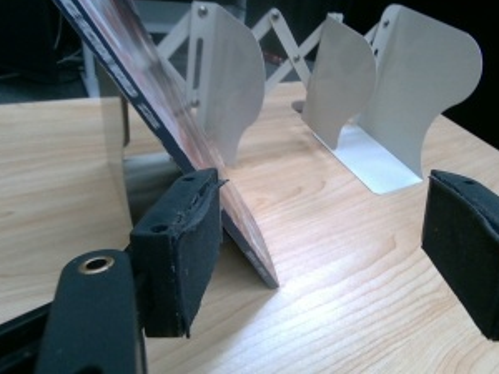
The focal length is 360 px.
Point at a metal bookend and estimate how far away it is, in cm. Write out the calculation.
Location: (423, 54)
Edge pixels: (340, 158), (423, 16)
Size in the image = √((423 - 340)² + (158 - 16)²) = 164 px
Real size ≈ 19.0 cm
Distance = focal length × real size / size in the image = 360 × 19.0 / 164 = 41.7 cm
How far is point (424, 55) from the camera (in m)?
0.418
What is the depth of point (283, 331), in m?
0.257
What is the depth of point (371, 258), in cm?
33.1
